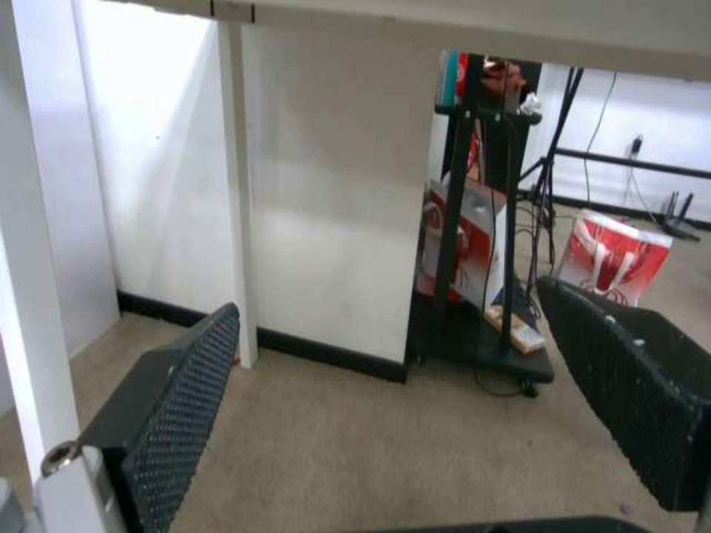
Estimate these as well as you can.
Compute the depth of the white table leg seen at column 241, row 200 in camera coordinates.
[1] 82.9 cm [2] 168.6 cm
[1]
Which of the spot at pixel column 589, row 323 and the spot at pixel column 79, row 245 is at the greater distance from the camera?
[1] the spot at pixel column 79, row 245 [2] the spot at pixel column 589, row 323
[1]
depth of the spot at pixel column 375, row 474
[1] 119.8 cm [2] 78.7 cm
[2]
